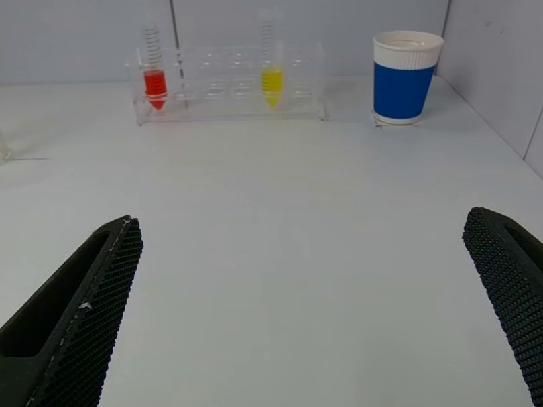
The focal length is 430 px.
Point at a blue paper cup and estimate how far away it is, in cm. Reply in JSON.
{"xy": [406, 50], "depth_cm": 46.0}
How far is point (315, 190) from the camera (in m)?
0.41
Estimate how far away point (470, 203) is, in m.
0.39
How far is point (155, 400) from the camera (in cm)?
24.2
